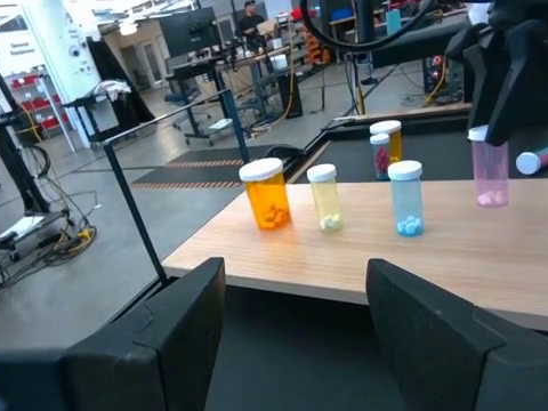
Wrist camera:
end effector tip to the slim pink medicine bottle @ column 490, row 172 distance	10 inches.
